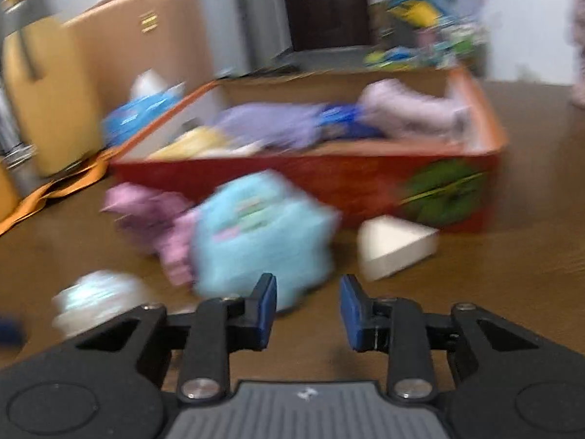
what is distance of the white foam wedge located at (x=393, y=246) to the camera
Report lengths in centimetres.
~22.9 cm.
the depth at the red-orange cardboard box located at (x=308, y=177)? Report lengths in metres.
~0.254 m.
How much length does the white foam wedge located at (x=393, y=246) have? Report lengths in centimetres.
~5.8 cm.
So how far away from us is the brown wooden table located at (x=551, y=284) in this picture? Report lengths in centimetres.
~19.8 cm.
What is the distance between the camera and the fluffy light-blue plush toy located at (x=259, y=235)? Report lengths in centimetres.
~21.6 cm.
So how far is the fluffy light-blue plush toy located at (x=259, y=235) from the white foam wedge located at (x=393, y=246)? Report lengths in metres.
~0.086 m.
